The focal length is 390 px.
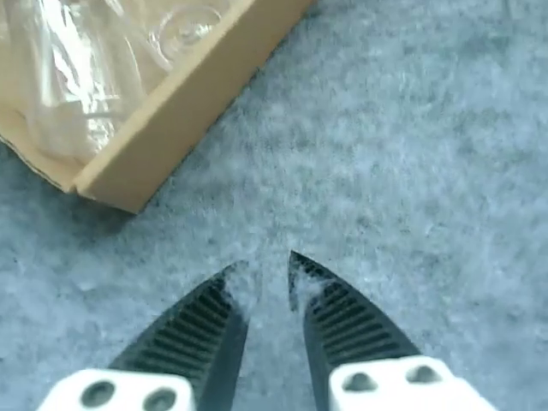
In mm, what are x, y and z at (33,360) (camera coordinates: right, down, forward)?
(-91, 59, 146)

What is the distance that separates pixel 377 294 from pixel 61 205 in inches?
5.09

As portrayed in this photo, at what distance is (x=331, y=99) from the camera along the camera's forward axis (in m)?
0.156

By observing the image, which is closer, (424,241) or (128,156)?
(128,156)

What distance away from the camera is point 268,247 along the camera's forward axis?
0.480ft

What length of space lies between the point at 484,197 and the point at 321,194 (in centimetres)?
5.9

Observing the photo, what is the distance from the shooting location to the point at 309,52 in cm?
16.1

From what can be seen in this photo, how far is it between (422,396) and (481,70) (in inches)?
5.20

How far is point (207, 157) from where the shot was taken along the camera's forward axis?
0.512 feet

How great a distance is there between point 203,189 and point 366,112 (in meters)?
0.071

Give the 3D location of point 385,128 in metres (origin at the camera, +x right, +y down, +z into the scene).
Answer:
(0.044, -0.030, 0.151)

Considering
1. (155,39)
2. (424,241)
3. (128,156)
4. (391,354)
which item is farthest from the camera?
(155,39)

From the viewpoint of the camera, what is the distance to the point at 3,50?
6.88 inches

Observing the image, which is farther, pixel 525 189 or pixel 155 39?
pixel 155 39

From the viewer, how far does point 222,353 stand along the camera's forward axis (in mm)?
95

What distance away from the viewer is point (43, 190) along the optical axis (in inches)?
6.32

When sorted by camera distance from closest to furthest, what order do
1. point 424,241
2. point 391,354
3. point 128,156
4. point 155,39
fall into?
1. point 391,354
2. point 128,156
3. point 424,241
4. point 155,39

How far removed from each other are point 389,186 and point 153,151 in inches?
3.41

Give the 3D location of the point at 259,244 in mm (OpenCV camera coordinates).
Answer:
(-5, 15, 147)

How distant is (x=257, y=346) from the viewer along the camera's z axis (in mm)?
140

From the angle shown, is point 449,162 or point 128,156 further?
point 449,162

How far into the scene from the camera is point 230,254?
0.483 ft

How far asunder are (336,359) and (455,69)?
0.409ft
